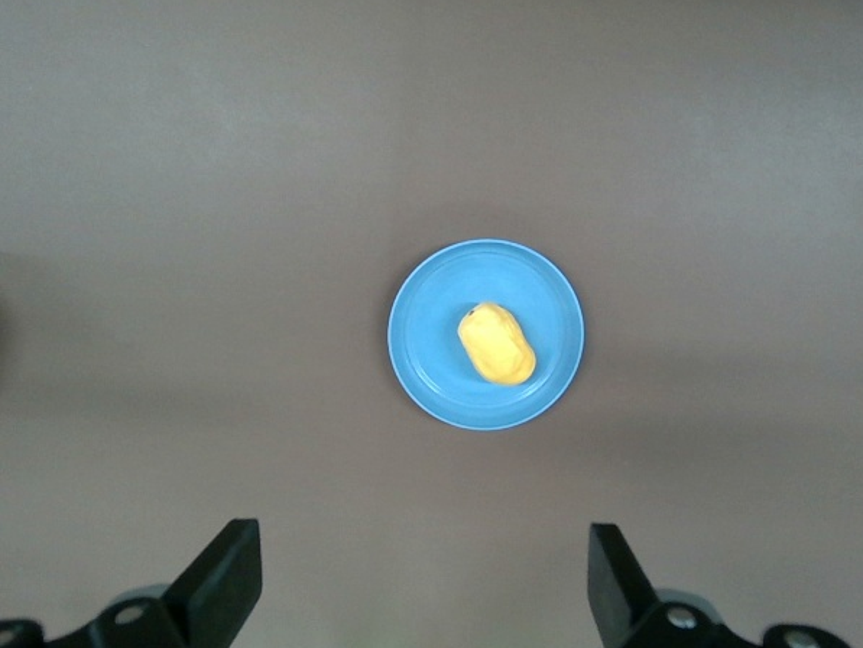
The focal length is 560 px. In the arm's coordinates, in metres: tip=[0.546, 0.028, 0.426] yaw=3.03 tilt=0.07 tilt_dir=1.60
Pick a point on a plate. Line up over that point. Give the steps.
Plate: pixel (435, 343)
Where the gripper would land: (447, 314)
Error right in the picture ≈ -0.013 m
Error up in the picture ≈ -0.031 m
Picture right, in the arm's axes = (cos(yaw), sin(yaw)) = (cos(3.03), sin(3.03)) = (-0.994, 0.111)
Picture up, in the arm's axes = (-sin(yaw), cos(yaw)) = (-0.111, -0.994)
Move = error right × picture right + error up × picture up = -0.013 × (-0.994, 0.111) + (-0.031) × (-0.111, -0.994) = (0.016, 0.029) m
Goal = tip + move = (0.546, 0.028) + (0.016, 0.029) = (0.562, 0.057) m
Length of the move = √(0.016² + 0.029²) = 0.033 m
Lined up already (within 0.02 m)? 0.033 ≥ 0.02, so no
